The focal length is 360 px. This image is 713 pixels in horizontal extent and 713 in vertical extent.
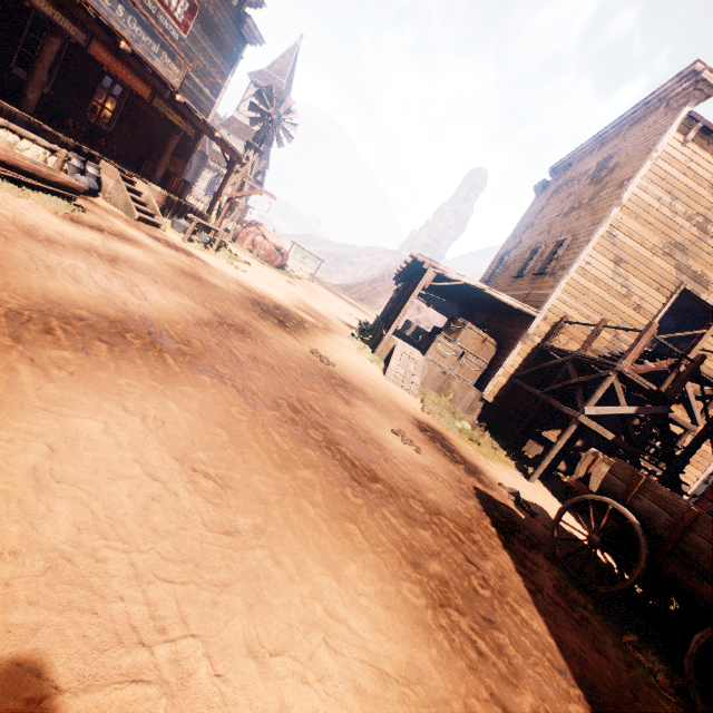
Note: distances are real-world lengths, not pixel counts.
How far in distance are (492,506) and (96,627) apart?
207 inches

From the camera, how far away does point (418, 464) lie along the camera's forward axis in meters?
5.32

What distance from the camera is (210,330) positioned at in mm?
5387

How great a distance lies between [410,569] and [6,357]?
11.1ft

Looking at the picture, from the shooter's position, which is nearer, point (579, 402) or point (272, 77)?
point (579, 402)

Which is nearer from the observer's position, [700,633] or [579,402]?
[700,633]

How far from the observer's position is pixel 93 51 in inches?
336

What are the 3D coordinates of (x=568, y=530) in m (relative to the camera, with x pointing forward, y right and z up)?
(6.67, 3.97, -3.26)

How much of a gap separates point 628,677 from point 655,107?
16686 millimetres

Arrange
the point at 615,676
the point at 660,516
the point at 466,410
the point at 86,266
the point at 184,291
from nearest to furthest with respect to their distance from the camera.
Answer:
the point at 615,676
the point at 660,516
the point at 86,266
the point at 184,291
the point at 466,410

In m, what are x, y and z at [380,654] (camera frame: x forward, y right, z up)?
(2.04, 0.14, -1.71)

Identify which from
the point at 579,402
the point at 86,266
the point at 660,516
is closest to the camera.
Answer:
the point at 660,516

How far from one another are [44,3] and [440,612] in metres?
12.6

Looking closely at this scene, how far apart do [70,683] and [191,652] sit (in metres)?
0.42

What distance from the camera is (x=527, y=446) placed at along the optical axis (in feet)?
41.0

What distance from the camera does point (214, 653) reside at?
158cm

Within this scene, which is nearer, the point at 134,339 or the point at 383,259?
the point at 134,339

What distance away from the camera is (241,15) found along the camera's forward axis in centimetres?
1339

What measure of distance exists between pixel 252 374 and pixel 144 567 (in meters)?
3.14

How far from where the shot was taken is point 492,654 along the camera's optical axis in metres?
2.57

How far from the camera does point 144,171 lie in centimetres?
1260

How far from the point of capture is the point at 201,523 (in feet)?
7.08

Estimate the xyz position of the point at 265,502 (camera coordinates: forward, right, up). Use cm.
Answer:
(264, -67, -109)
